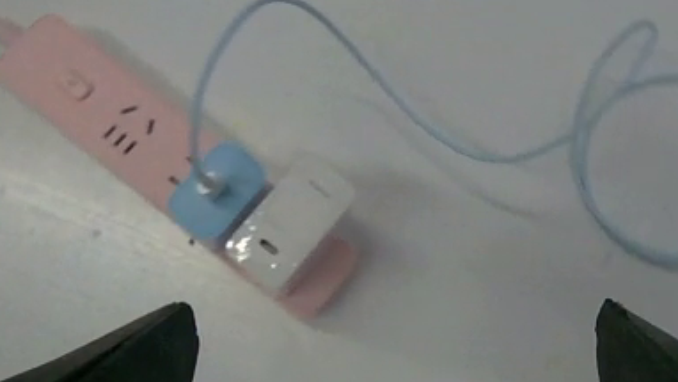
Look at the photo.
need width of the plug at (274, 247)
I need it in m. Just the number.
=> 0.032
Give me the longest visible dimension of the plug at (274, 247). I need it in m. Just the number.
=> 0.056
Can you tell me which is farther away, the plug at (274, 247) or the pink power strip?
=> pink power strip
